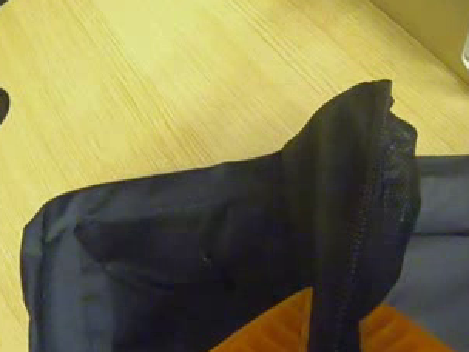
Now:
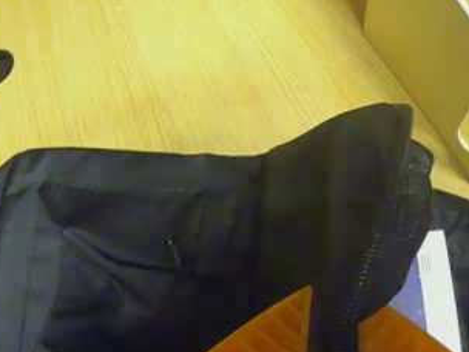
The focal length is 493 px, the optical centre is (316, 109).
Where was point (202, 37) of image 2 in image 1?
[186, 22]
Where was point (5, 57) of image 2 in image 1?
[0, 95]
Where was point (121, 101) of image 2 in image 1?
[126, 105]
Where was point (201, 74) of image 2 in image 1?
[195, 60]
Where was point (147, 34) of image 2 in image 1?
[130, 33]
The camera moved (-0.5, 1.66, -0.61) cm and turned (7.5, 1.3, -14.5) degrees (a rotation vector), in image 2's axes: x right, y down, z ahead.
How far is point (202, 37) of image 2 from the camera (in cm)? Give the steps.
Match in image 1: (186, 22)
Lens distortion: too large to triangulate
Depth by eye ≈ 52.1 cm
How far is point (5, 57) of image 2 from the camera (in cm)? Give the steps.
Match in image 1: (0, 95)
Lens distortion: too large to triangulate
Depth by eye ≈ 49.3 cm
